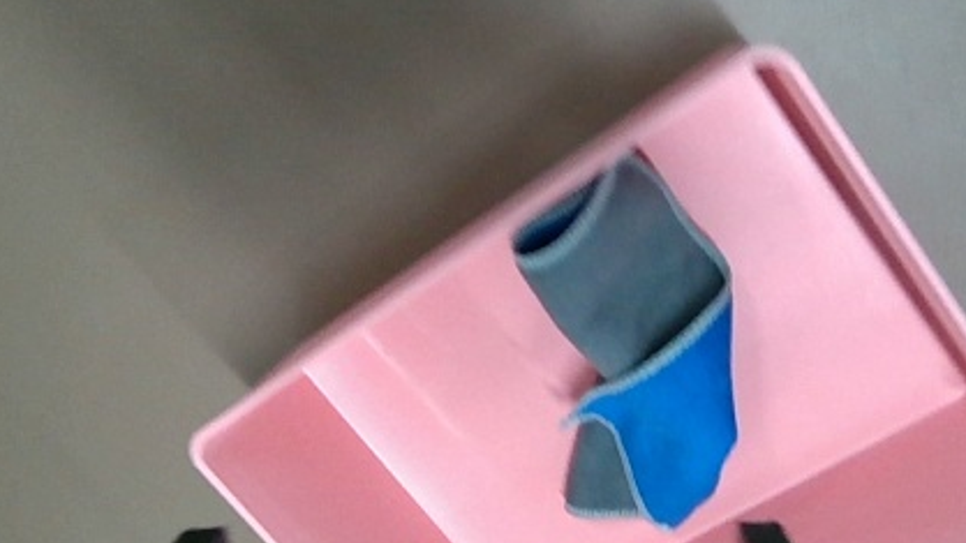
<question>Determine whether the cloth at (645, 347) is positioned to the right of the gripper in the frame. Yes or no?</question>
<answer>Yes.</answer>
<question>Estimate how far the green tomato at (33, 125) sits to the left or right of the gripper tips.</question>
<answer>This photo doesn't show any green tomato.</answer>
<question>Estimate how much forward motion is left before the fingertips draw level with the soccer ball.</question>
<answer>I'd need a view that shows the soccer ball, and this one doesn't.</answer>
